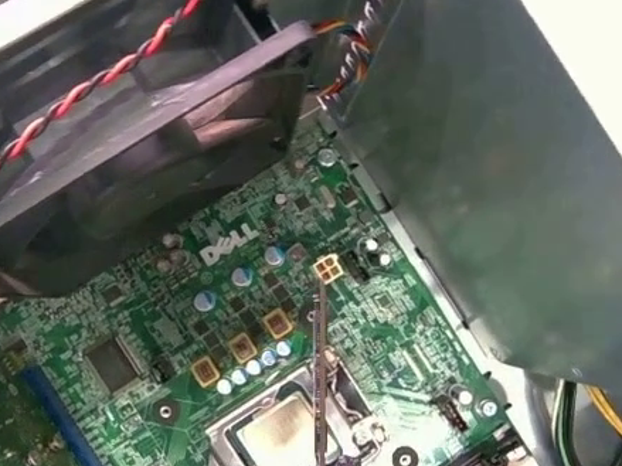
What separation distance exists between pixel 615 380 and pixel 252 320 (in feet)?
0.451

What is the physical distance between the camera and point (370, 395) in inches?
9.59

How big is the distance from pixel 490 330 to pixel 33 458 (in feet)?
0.594

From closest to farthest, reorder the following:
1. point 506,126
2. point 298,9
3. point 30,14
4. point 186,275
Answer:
point 30,14 → point 506,126 → point 298,9 → point 186,275

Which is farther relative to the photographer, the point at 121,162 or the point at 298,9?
the point at 298,9

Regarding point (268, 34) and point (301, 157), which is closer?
point (268, 34)

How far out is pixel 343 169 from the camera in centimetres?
25.5

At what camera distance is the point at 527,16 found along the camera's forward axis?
11.7 centimetres

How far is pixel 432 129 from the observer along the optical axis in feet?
0.595

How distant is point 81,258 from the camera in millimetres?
173

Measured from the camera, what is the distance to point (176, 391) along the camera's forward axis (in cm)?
23.4

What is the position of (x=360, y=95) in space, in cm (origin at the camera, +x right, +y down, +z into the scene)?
(1.9, -5.2, 21.7)

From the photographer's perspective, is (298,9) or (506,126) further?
(298,9)

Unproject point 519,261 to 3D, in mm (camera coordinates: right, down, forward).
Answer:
(65, 9, 179)

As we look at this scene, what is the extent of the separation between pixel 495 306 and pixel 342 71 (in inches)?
4.18

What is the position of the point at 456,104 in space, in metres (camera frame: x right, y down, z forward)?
(0.040, -0.035, 0.160)

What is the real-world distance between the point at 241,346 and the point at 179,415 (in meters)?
0.041

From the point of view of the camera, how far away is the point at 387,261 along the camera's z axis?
24.2 centimetres

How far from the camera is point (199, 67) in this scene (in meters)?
0.112

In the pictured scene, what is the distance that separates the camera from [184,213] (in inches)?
7.65

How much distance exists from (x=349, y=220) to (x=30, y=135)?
6.74 inches

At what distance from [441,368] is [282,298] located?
0.077 metres

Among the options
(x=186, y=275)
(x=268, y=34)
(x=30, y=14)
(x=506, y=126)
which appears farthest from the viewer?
(x=186, y=275)
